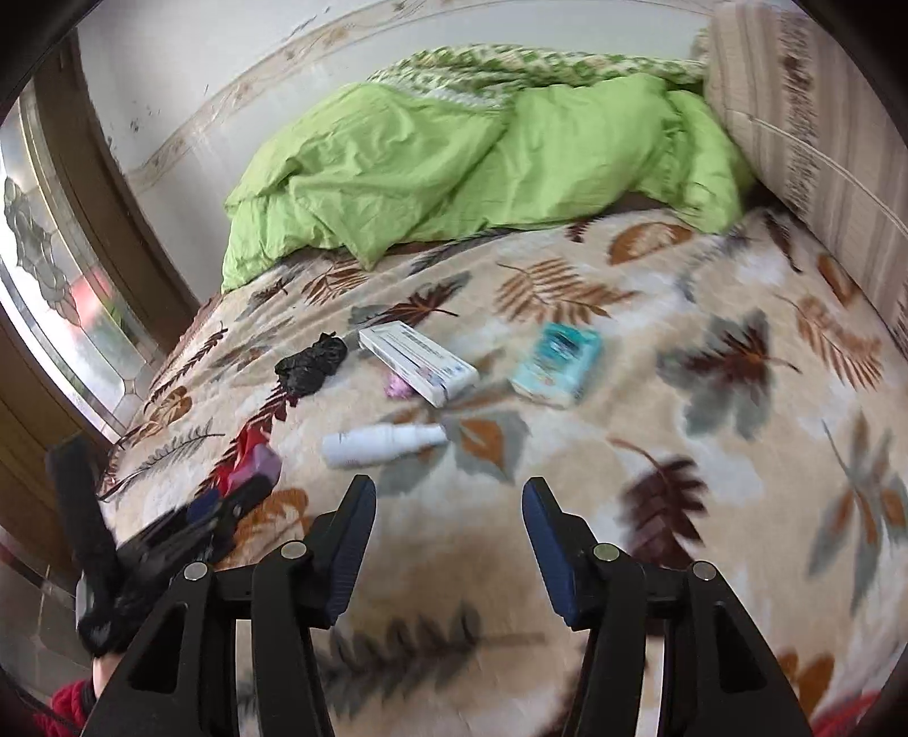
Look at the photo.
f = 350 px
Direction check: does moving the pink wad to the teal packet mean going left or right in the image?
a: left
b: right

b: right

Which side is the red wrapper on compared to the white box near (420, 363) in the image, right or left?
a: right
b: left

b: left

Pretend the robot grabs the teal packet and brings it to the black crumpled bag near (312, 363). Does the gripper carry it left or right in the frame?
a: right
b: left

b: left

